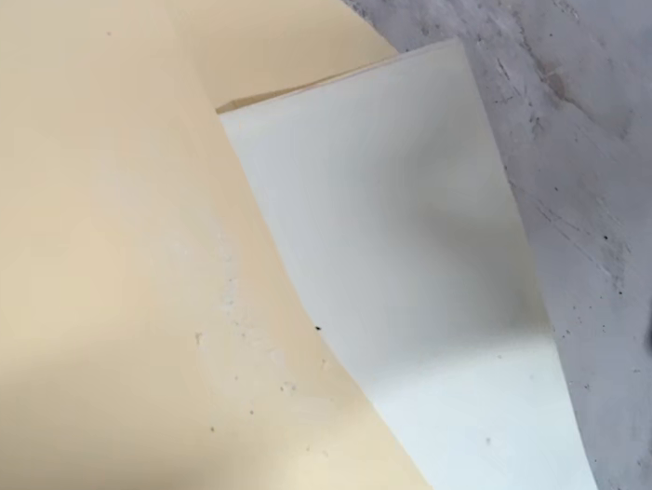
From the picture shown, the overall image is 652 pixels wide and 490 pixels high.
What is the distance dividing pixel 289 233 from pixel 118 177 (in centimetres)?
4.7

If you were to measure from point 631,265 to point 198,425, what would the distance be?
227 mm

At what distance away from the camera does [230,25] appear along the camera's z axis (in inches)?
6.79

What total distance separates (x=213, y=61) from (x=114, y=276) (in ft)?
0.217

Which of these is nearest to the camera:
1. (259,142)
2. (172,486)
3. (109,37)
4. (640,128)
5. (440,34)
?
(172,486)

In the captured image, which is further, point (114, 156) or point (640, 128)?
point (640, 128)

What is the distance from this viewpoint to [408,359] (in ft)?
0.558

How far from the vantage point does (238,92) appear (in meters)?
0.165

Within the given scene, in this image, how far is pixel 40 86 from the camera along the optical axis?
0.125m

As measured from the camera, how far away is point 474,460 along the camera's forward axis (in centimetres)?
17.4

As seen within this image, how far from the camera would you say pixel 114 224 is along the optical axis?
12.6 cm

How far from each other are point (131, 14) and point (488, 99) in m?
0.152

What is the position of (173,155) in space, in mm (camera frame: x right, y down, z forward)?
(-36, -19, 144)

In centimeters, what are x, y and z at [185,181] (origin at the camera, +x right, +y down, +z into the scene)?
(-3.3, -1.4, 14.3)

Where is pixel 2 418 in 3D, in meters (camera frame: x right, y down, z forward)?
(-0.056, 0.028, 0.098)

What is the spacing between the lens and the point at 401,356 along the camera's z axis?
6.64 inches

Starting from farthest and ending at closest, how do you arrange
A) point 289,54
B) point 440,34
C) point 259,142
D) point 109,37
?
point 440,34, point 289,54, point 259,142, point 109,37

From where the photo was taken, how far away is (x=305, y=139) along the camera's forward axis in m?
0.173

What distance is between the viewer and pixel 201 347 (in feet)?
0.428

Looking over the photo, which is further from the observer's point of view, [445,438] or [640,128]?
[640,128]

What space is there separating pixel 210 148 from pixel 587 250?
0.176 metres

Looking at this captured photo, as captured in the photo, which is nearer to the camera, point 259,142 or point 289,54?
point 259,142

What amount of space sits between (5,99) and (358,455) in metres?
0.108
